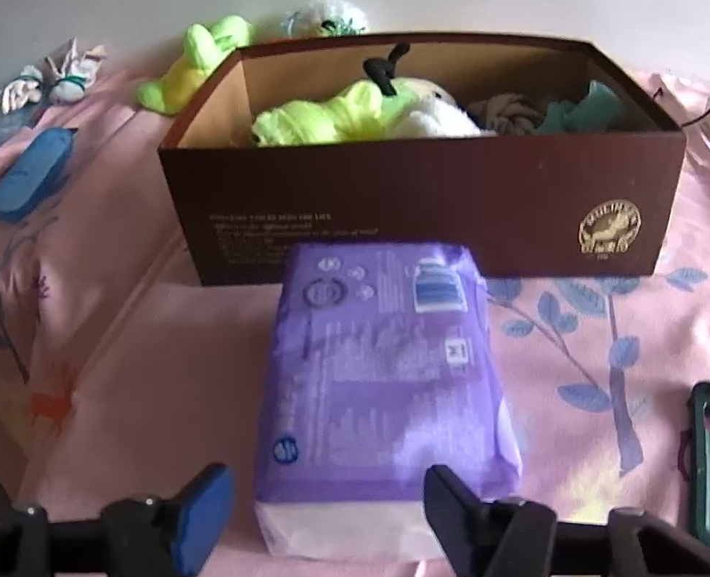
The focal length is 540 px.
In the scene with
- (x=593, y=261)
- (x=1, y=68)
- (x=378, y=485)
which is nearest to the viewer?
(x=378, y=485)

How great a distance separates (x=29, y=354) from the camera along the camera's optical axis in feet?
1.462

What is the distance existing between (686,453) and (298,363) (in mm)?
200

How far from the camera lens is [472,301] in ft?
0.812

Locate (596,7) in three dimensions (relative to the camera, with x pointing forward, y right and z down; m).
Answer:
(0.597, 0.318, -0.379)

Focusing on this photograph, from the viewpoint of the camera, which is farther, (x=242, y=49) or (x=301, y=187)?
(x=242, y=49)

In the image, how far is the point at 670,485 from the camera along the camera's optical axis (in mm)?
217

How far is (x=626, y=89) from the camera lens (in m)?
0.339

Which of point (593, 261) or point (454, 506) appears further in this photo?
point (593, 261)

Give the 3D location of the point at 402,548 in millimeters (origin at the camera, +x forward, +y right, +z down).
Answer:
(197, 20, 103)

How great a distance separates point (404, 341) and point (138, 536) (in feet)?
0.533

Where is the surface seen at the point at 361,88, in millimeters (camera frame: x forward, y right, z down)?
(330, 5, -128)

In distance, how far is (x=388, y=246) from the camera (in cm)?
27.3

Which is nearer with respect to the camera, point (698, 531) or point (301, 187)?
point (698, 531)

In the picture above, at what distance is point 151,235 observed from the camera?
1.415ft

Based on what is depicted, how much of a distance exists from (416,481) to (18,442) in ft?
1.600

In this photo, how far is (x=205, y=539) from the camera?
0.344 feet

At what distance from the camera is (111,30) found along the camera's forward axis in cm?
71.6

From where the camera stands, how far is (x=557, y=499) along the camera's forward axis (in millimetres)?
223

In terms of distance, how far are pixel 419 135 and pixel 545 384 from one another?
5.88 inches

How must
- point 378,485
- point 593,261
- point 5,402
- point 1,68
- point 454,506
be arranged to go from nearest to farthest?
point 454,506 < point 378,485 < point 593,261 < point 5,402 < point 1,68

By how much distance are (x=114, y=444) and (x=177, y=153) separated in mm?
164

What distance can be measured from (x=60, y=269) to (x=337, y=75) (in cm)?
28.7
